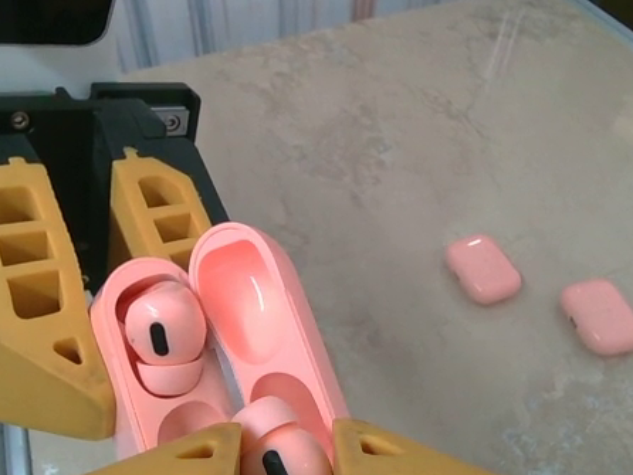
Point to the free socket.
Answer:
[185, 427]

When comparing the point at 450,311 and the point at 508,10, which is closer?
the point at 450,311

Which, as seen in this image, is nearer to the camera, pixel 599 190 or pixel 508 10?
pixel 599 190

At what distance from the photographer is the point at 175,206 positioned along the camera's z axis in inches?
5.71

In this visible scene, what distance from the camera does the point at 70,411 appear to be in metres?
0.112

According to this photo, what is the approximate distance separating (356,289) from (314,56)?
12.86 inches

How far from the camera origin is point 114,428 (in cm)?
11.4

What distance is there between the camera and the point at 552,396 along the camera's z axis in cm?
39.7

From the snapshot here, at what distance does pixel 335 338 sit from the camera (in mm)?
421

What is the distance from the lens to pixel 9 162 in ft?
0.436

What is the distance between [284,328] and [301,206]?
1.311 feet

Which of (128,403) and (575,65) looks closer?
(128,403)

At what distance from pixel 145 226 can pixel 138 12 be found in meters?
0.598

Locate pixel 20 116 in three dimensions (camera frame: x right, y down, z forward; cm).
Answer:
(-8.0, -3.3, 14.6)

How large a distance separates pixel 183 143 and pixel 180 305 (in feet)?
0.220

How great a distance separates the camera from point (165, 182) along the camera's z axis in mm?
149

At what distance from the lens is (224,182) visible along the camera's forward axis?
519 mm

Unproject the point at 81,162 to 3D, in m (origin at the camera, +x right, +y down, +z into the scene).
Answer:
(-0.069, -0.022, 0.161)
